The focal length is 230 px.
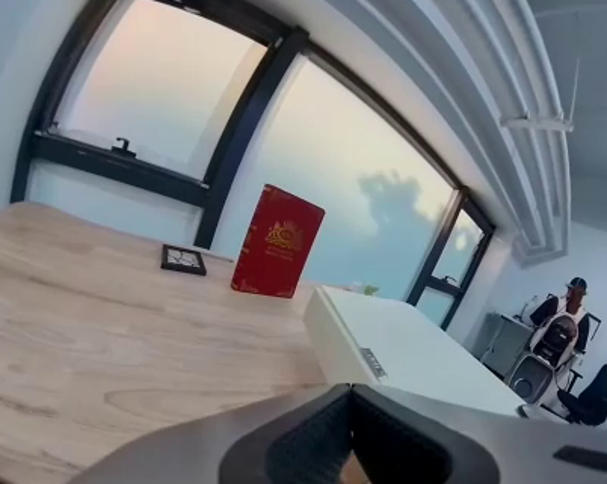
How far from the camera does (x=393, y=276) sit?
1677mm

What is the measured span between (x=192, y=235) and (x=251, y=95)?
0.67 meters

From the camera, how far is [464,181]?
1.58 metres

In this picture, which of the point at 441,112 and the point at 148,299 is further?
the point at 441,112

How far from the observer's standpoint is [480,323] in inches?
79.86

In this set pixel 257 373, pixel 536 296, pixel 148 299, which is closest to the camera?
pixel 257 373

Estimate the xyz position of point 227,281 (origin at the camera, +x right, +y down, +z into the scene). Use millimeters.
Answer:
(-205, 101, 605)

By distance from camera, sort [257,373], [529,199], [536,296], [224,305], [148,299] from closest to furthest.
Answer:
[257,373]
[148,299]
[224,305]
[529,199]
[536,296]

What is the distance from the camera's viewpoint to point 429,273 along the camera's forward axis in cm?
174.5

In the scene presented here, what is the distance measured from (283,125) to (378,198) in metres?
0.74

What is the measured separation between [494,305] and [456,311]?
1.862 ft

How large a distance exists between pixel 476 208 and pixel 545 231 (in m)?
1.11

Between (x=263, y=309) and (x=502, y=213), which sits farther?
(x=502, y=213)

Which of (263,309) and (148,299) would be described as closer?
(148,299)

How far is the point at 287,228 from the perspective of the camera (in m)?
0.59

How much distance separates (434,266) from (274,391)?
186.7cm

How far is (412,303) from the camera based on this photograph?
69.22 inches

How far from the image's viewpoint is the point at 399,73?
2.986 feet

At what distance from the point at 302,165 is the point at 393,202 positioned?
701mm

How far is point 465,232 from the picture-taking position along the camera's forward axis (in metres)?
1.92

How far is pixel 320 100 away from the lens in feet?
3.76

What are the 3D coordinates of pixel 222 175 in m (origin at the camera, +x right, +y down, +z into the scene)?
(-0.350, -0.288, 0.988)

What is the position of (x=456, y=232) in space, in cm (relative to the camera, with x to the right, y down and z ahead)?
(143.7, -12.3, 186.4)
